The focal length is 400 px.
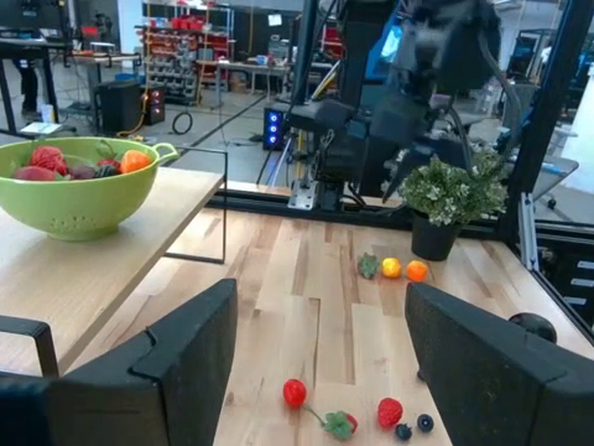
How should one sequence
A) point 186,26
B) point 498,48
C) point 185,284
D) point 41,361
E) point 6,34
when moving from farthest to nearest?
1. point 186,26
2. point 6,34
3. point 185,284
4. point 498,48
5. point 41,361

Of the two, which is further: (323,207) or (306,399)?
(323,207)

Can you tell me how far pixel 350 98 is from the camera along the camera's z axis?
0.69 m

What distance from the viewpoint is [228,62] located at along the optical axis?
4.00 meters

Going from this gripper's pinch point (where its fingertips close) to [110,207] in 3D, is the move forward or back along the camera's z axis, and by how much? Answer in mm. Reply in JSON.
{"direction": "forward", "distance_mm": 224}

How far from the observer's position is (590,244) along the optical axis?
2.651 ft

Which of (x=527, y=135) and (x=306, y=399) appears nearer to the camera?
(x=306, y=399)

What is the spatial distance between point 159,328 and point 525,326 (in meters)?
0.51

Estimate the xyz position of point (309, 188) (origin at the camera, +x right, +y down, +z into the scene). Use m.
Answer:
(0.026, -0.070, 0.832)

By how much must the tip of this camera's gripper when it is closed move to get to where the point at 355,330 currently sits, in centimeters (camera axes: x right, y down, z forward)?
(6.6, 11.4, 39.3)

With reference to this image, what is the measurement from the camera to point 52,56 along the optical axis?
11.352ft

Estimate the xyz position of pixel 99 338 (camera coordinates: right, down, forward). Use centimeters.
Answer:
(-22.3, 13.0, 44.2)

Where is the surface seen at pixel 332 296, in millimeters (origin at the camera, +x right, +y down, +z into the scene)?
(49, 103, 564)

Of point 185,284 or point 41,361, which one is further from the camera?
point 185,284

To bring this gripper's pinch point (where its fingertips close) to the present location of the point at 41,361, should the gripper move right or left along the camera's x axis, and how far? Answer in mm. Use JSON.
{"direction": "left", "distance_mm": 147}

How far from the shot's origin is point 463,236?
31.49 inches

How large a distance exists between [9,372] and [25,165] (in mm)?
229

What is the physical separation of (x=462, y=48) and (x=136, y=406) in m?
0.41

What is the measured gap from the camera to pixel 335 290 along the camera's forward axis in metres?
0.58

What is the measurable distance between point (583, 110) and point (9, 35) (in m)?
4.82

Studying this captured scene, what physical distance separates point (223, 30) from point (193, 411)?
442.5 cm

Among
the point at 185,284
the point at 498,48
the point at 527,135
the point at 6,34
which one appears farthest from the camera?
the point at 6,34

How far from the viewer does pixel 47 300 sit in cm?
26.9

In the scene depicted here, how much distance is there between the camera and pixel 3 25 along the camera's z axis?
3.15 m

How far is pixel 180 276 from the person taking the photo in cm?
57.0

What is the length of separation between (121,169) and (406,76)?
0.997 ft

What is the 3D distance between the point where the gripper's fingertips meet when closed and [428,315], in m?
0.03
